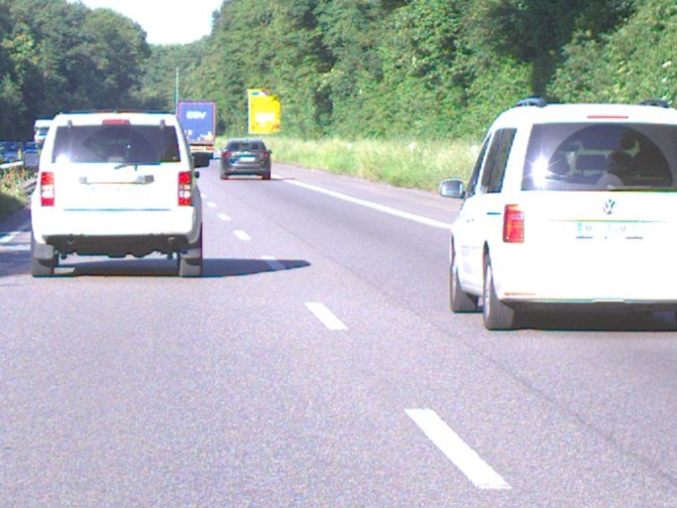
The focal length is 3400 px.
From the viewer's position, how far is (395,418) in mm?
18222

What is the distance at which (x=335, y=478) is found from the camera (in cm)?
1526

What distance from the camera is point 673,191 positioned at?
83.1 feet

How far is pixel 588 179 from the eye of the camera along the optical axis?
2533 centimetres

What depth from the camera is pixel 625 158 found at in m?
25.4

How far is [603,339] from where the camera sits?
25194 mm

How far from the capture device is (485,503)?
14.3 m

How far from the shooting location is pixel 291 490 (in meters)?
14.6

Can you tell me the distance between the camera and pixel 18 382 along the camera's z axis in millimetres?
20226
